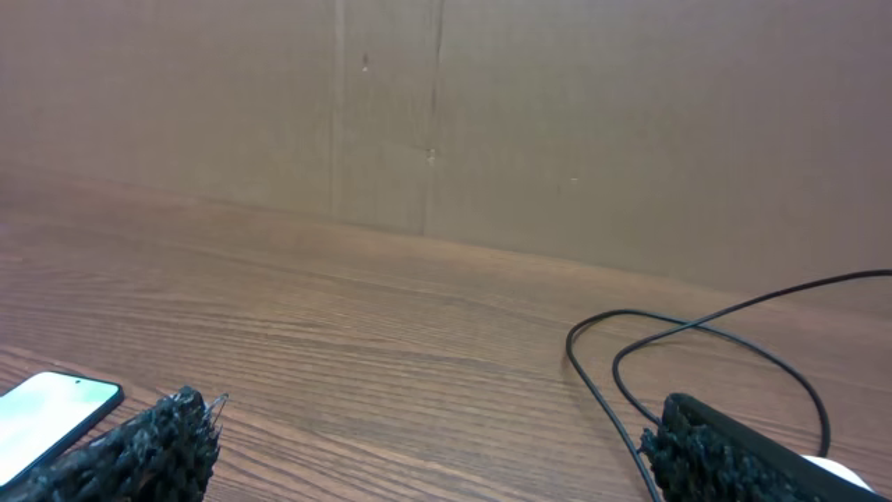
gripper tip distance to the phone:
35.9 centimetres
